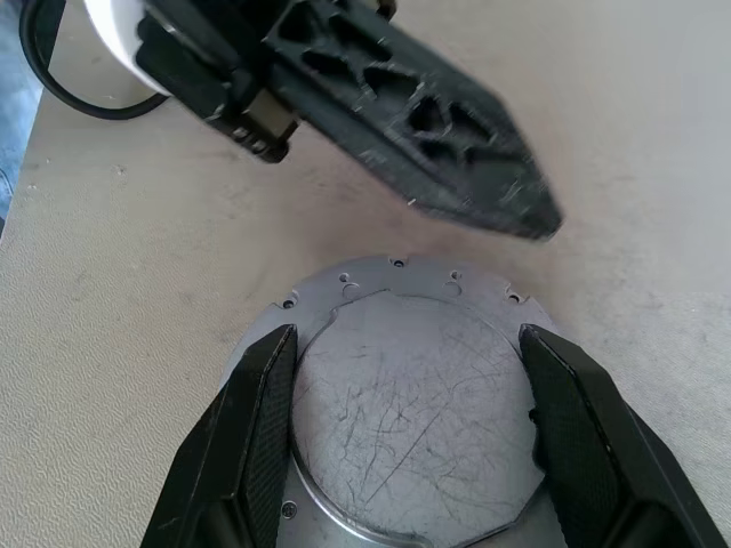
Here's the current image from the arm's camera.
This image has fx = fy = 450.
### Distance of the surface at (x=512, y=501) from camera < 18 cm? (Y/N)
Y

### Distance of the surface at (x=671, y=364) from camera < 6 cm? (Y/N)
N

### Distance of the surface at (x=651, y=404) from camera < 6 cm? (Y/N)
N

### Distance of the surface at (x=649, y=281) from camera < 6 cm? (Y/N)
N

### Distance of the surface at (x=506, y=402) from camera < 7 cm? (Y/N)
N

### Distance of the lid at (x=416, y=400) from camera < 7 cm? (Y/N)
N

